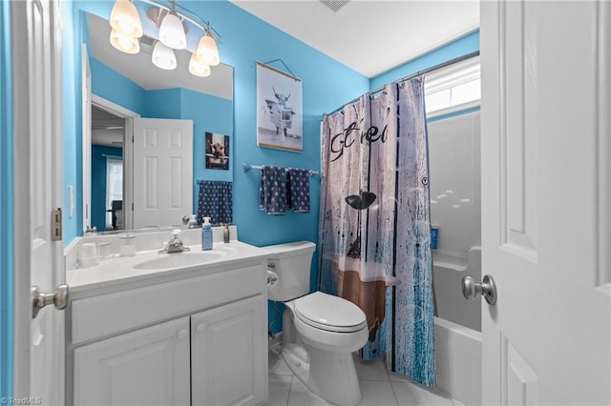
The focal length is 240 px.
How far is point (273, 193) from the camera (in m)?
1.776
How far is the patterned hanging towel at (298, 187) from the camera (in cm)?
190.3
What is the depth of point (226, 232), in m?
1.586
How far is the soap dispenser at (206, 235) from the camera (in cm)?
143.1
